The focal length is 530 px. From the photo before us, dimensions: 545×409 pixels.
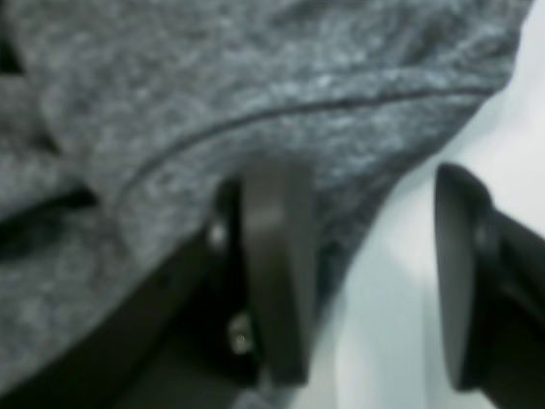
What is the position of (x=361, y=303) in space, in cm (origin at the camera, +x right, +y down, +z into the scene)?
(2.5, 2.8, 14.6)

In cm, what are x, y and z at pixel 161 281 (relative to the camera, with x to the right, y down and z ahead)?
(-1.6, 1.2, 8.5)

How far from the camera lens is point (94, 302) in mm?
130

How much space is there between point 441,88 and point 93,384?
0.102 m

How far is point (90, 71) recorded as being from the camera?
0.116m

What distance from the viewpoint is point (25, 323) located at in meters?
0.135

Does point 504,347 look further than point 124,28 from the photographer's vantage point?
No

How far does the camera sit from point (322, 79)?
12.1 centimetres

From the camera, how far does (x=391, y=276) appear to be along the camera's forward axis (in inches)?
5.77

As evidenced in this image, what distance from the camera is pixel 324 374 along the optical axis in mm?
146

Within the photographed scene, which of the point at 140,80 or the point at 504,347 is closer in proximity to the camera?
the point at 504,347

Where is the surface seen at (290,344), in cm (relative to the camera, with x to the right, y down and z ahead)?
(0.3, 2.4, 9.0)

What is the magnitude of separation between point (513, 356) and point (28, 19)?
113 millimetres

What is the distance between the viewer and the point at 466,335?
0.274 ft

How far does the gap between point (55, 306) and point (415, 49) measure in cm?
10.4

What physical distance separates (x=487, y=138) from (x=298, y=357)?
93mm

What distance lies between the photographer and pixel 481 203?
8.4cm

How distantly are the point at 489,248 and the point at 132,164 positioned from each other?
0.228 feet

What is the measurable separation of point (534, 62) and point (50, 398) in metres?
0.147

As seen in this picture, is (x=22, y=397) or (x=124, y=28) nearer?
(x=22, y=397)

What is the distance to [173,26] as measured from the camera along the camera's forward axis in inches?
4.71
